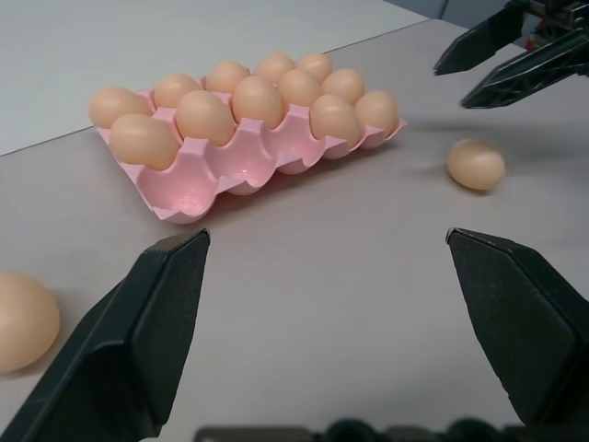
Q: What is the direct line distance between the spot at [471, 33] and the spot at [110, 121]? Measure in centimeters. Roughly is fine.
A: 28
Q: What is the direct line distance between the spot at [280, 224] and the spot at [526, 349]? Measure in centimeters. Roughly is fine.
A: 19
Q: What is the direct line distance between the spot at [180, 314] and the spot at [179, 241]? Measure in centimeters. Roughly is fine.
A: 2
